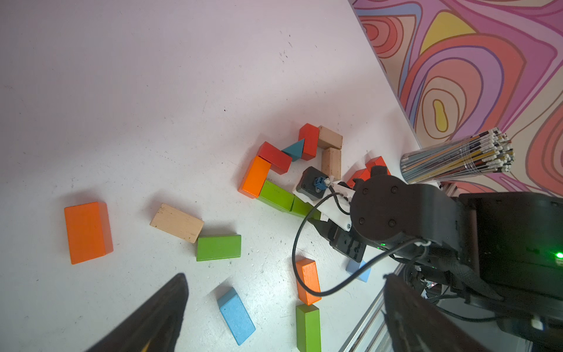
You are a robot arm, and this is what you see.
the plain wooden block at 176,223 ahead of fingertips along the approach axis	14.1 cm
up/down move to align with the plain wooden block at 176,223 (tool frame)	Down 8.4 cm
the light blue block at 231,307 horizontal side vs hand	Left
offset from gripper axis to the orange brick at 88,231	Left 21.9 cm and down 6.8 cm
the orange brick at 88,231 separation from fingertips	25.4 cm
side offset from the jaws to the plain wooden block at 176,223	Left 13.9 cm
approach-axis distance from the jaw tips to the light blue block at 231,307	10.1 cm
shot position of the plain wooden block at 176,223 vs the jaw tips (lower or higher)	Higher
